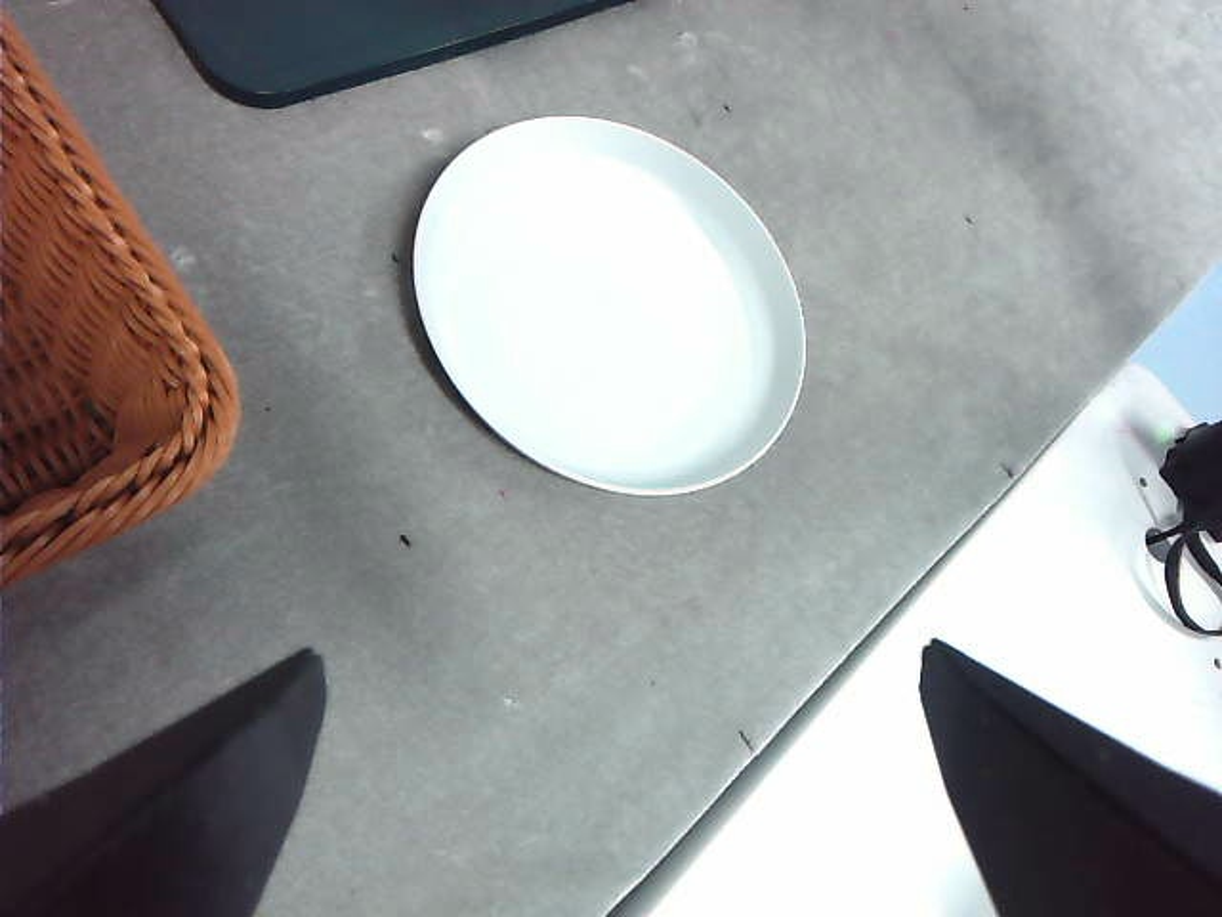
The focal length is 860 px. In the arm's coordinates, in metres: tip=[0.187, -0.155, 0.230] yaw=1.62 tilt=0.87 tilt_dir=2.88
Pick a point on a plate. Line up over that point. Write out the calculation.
Plate: at (608, 297)
Where the gripper would land: (426, 799)
Offset right in the picture ~ 0.059 m
Offset up in the picture ~ 0.217 m
Picture right, in the arm's axes = (cos(yaw), sin(yaw)) = (cos(1.62), sin(1.62)) = (-0.049, 0.999)
Picture up, in the arm's axes = (-sin(yaw), cos(yaw)) = (-0.999, -0.049)
Move = offset right * picture right + offset up * picture up = 0.059 * (-0.049, 0.999) + 0.217 * (-0.999, -0.049) = (-0.220, 0.048) m
New position = tip + move = (0.187, -0.155) + (-0.220, 0.048) = (-0.033, -0.107) m
Distance to move = sqrt((-0.220)**2 + 0.048**2) = 0.225 m
Lined up before the move (within 0.02 m)? 0.225 >= 0.02, so no
